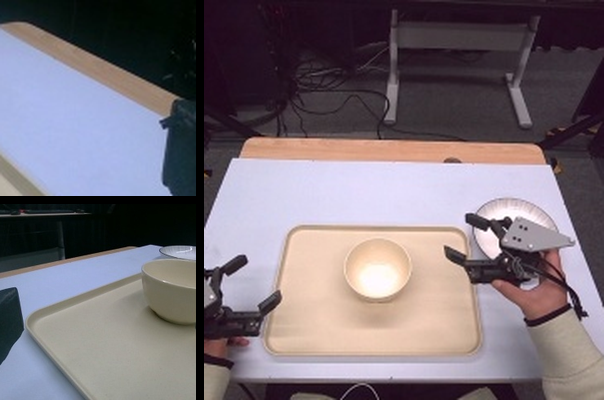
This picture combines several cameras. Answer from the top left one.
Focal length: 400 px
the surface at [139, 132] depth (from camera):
16.6 inches
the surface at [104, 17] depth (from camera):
63.7 inches
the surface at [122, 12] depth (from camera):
62.4 inches
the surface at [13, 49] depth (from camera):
21.7 inches
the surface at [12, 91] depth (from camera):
17.5 inches
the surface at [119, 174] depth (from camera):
13.9 inches
